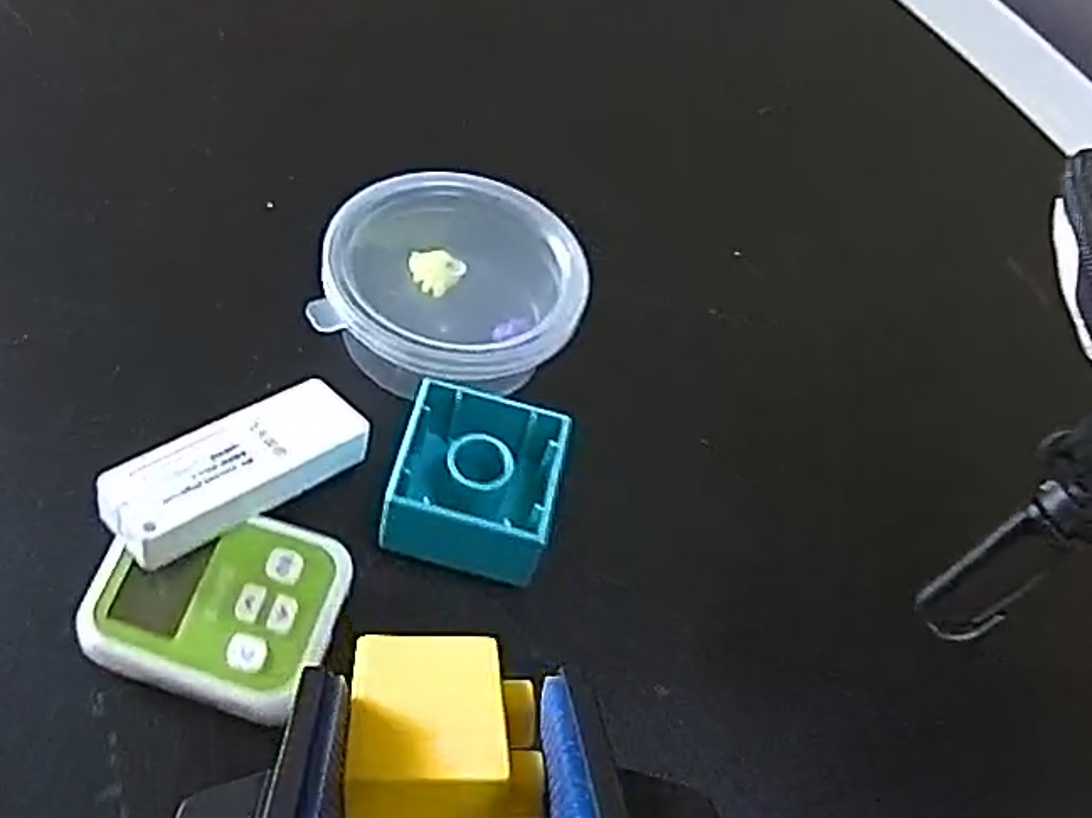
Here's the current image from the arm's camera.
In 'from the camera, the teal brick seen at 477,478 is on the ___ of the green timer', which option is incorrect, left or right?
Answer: left
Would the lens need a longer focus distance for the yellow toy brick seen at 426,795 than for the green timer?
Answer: no
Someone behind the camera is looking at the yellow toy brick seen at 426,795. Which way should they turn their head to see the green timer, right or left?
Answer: left
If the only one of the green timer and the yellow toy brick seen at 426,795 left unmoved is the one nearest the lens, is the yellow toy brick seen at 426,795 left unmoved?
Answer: yes
